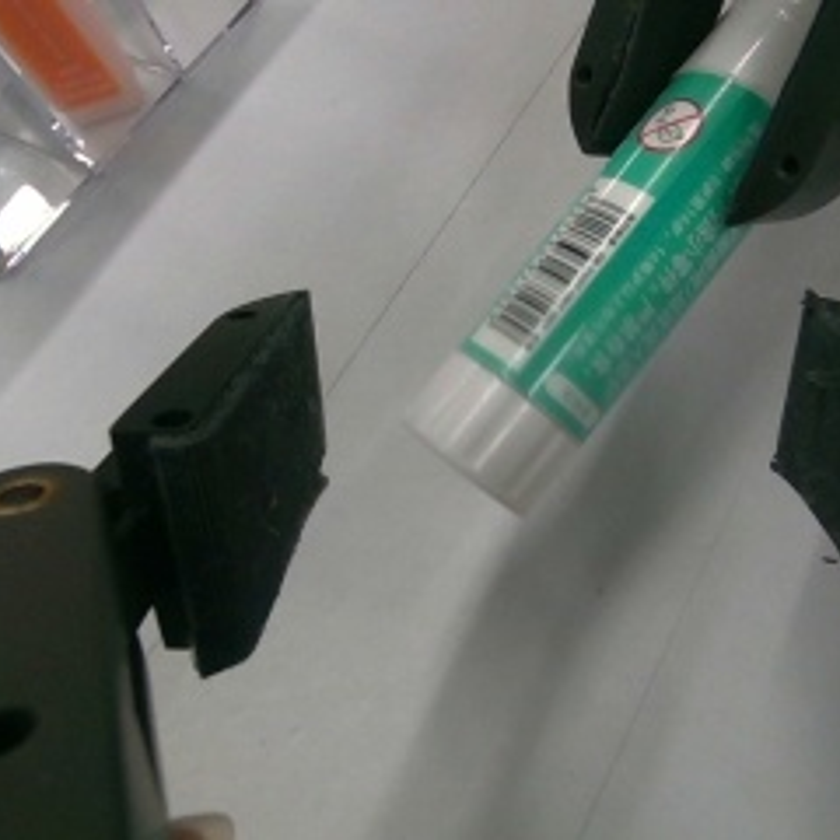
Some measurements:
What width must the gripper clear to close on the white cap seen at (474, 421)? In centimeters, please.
1.4

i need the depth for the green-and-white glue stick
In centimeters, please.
11.0

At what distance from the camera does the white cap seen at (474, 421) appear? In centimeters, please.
11.0

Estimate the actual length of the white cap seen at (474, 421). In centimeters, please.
2.3

